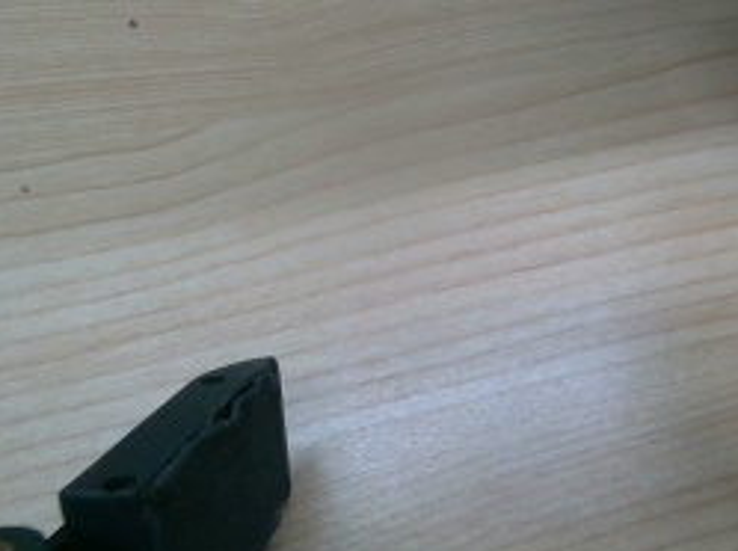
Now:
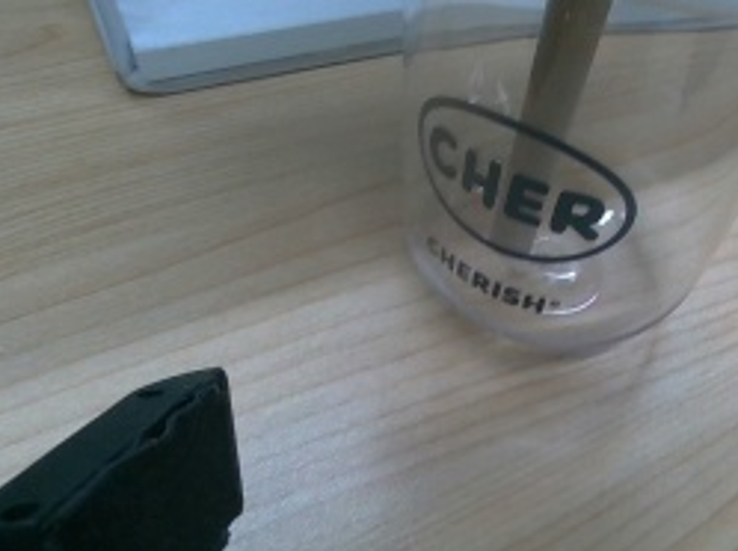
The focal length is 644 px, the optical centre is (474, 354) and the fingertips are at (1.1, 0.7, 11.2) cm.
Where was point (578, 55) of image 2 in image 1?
out of view
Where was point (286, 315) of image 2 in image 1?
[648, 163]
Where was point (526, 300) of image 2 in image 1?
out of view
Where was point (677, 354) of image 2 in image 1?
out of view
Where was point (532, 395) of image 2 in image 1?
out of view
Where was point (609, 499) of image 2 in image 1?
out of view
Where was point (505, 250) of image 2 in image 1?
out of view
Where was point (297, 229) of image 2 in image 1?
[651, 85]
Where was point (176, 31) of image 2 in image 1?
out of view
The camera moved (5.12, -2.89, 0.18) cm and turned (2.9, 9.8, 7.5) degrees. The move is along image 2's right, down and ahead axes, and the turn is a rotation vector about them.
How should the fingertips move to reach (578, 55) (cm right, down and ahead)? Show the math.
In image 1: out of view, so can't triangulate
Depth ≈ 9.2 cm
Right of the camera = (x − centre x) × depth ÷ focal length = (578 − 474) × 9.2 ÷ 644 = 1.5 cm
Down from the camera = (y − centre y) × depth ÷ focal length = (55 − 354) × 9.2 ÷ 644 = -4.3 cm
Offset = (right, down, depth) − fingertips = (1.5, -4.3, 9.2) − (1.1, 0.7, 11.2) = (0.4, -5.0, -2.0) cm
Between the fingers? no
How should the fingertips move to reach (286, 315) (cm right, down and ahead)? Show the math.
In image 1: (648, 163)
Lens distortion: small
With the camera's turn undone = (648, 163) rotated by (-2.9, -9.8, -7.5) degrees = (510, 190)
Shift in x = 510 − 286 = 224 px
Pixels from centre = 510 − 474 = 36 px
Depth = (focal length × move right − pixels from centre × move ahead) ÷ shift = (644 × 5.12 − 36 × 0.18) ÷ 224 = (3297.28 − 6.48) ÷ 224 = 3290.8 ÷ 224 = 14.7 cm
Right of the camera = (x − centre x) × depth ÷ focal length = (286 − 474) × 14.7 ÷ 644 = -4.3 cm
Down from the camera = (y − centre y) × depth ÷ focal length = (315 − 354) × 14.7 ÷ 644 = -0.9 cm
Offset = (right, down, depth) − fingertips = (-4.3, -0.9, 14.7) − (1.1, 0.7, 11.2) = (-5.4, -1.6, 3.5) cm
Between the fingers? no
